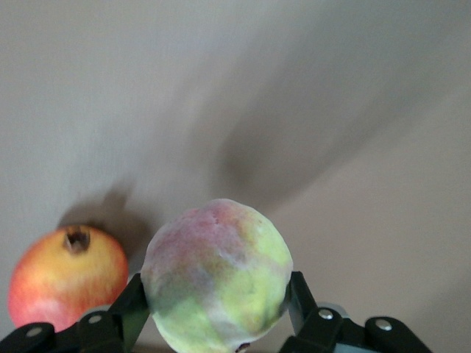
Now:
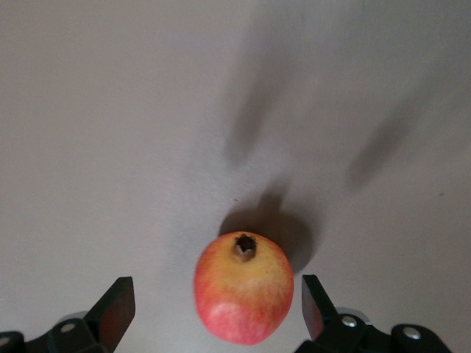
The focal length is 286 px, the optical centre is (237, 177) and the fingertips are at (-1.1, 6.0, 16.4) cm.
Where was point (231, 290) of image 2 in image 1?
[52, 284]
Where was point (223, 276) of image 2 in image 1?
[45, 270]
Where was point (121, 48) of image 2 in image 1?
out of view
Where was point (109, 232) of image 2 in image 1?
out of view
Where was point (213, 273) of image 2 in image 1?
[34, 267]
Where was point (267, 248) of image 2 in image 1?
[102, 244]
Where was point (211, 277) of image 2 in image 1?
[31, 272]
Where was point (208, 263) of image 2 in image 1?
[32, 258]
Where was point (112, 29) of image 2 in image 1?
out of view
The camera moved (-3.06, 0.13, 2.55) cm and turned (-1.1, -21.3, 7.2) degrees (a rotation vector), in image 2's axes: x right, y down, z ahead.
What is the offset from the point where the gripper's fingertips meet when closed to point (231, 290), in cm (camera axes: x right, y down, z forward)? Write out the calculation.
In image 1: (52, 284)
Lens distortion: small
Corrected for the turn = (52, 284) rotated by (1.1, 21.3, -7.2) degrees = (190, 277)
Disparity in x = 190 − 231 = -41 px
Pixels from centre = 190 − 237 = -47 px
Depth = (focal length × move right − pixels from centre × move ahead) ÷ disparity = (286 × (-3.06) − (-47) × 2.55) ÷ (-41) = (-875.16 − (-119.85)) ÷ (-41) = -755.31 ÷ (-41) = 18.4 cm
Right of the camera = (x − centre x) × depth ÷ focal length = (231 − 237) × 18.4 ÷ 286 = -0.4 cm
Down from the camera = (y − centre y) × depth ÷ focal length = (290 − 177) × 18.4 ÷ 286 = 7.3 cm
From the fingertips = (right, down, depth) − fingertips = (-0.4, 7.3, 18.4) − (-1.1, 6.0, 16.4) = (0.7, 1.3, 2.0) cm
Would closing now pinch that exact spot? no
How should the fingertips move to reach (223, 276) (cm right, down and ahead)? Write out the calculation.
In image 1: (45, 270)
Lens distortion: small
Corrected for the turn = (45, 270) rotated by (1.1, 21.3, -7.2) degrees = (184, 265)
Disparity in x = 184 − 223 = -39 px
Pixels from centre = 184 − 237 = -53 px
Depth = (focal length × move right − pixels from centre × move ahead) ÷ disparity = (286 × (-3.06) − (-53) × 2.55) ÷ (-39) = (-875.16 − (-135.15)) ÷ (-39) = -740.01 ÷ (-39) = 19.0 cm
Right of the camera = (x − centre x) × depth ÷ focal length = (223 − 237) × 19.0 ÷ 286 = -0.9 cm
Down from the camera = (y − centre y) × depth ÷ focal length = (276 − 177) × 19.0 ÷ 286 = 6.6 cm
From the fingertips = (right, down, depth) − fingertips = (-0.9, 6.6, 19.0) − (-1.1, 6.0, 16.4) = (0.2, 0.6, 2.6) cm
Would closing now pinch that exact spot? no
